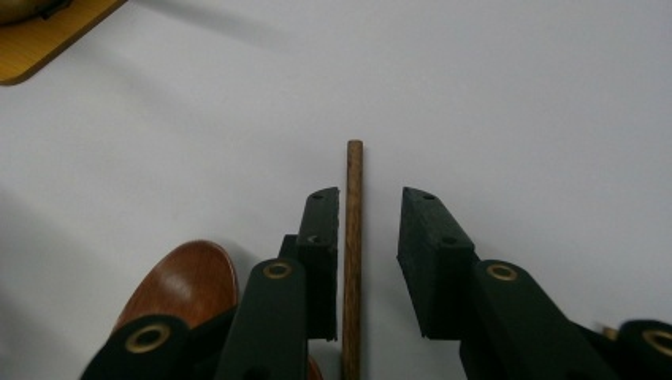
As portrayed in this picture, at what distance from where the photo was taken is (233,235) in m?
0.145

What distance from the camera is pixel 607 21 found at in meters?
0.191

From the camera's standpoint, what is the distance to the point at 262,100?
177 mm

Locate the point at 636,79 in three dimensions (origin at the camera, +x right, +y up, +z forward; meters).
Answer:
(0.151, 0.055, 0.172)

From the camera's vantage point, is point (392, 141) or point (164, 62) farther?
point (164, 62)

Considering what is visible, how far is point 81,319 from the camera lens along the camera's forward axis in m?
0.133

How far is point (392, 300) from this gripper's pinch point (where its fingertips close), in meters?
0.041

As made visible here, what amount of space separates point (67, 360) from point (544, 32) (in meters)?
0.270

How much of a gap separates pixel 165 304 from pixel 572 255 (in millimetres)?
154

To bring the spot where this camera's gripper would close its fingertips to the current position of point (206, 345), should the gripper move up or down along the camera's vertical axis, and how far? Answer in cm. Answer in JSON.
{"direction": "down", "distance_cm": 2.1}

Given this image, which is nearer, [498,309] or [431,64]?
[498,309]

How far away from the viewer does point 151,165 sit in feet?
0.533

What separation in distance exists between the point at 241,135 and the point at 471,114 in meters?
0.112

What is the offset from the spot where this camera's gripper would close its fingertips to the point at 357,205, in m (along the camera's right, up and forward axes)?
(0.000, 0.000, 0.034)

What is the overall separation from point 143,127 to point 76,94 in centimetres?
4.9

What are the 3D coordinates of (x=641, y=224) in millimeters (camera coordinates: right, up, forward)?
(124, -14, 139)

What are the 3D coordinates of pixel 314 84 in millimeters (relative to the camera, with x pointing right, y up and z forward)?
(-11, 55, 180)

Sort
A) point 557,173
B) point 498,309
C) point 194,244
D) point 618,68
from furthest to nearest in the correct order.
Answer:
point 618,68 → point 557,173 → point 194,244 → point 498,309

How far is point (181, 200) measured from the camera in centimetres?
15.4

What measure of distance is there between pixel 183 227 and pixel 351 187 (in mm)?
74

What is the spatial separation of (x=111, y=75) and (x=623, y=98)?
267mm

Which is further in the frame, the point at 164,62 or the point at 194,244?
the point at 164,62

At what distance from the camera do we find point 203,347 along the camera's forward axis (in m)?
0.061

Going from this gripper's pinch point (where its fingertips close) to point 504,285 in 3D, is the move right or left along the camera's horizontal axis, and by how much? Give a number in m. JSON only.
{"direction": "right", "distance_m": 0.023}

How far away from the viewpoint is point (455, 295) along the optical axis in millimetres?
73

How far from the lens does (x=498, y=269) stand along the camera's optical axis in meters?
0.069

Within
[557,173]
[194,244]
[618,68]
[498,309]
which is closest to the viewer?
[498,309]
